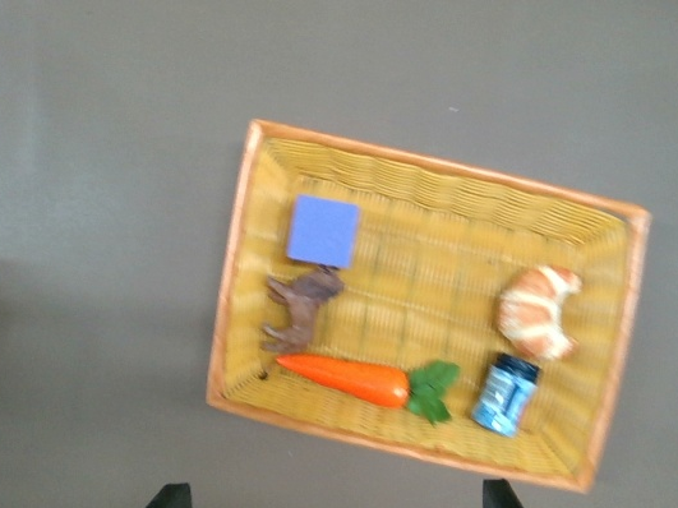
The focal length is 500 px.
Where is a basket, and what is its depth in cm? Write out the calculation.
Position in the image: (450, 230)
Edges: (225, 263), (626, 353)
Size in pixels = √((626 − 225)² + (353 − 263)²) = 411 px
Real size ≈ 39.9 cm
Depth = focal length × real size / size in pixels = 500 × 39.9 / 411 = 48.5 cm
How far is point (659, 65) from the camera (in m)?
0.518
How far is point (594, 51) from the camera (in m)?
0.518
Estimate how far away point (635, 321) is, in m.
0.536
